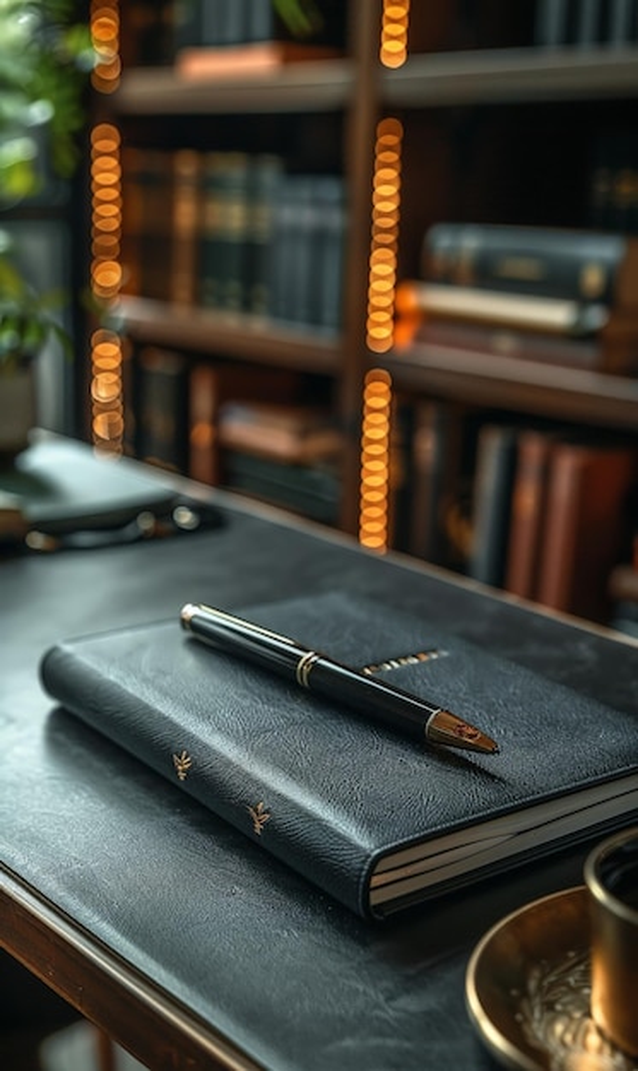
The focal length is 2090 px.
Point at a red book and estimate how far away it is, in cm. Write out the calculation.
Position in the image: (527, 512)
Opposite edges: (520, 596), (536, 431)
Size in the image = √((536 - 520)² + (596 - 431)²) = 166 px
Physical size ≈ 18.1 cm
Distance = focal length · physical size / size in the image = 2090 · 18.1 / 166 = 227.9 cm
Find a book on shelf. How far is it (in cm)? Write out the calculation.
Position in the image: (500, 307)
Opposite edges: (397, 295), (608, 320)
Size in the image = √((608 - 397)² + (320 - 295)²) = 212 px
Physical size ≈ 23.1 cm
Distance = focal length · physical size / size in the image = 2090 · 23.1 / 212 = 227.7 cm
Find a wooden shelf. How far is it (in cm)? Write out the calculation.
Position in the image: (236, 91)
Opposite edges: (112, 98), (353, 84)
Size in the image = √((353 - 112)² + (98 - 84)²) = 241 px
Physical size ≈ 28.5 cm
Distance = focal length · physical size / size in the image = 2090 · 28.5 / 241 = 247.2 cm
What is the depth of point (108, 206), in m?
2.771
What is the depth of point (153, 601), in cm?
165.9
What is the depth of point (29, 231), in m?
2.797
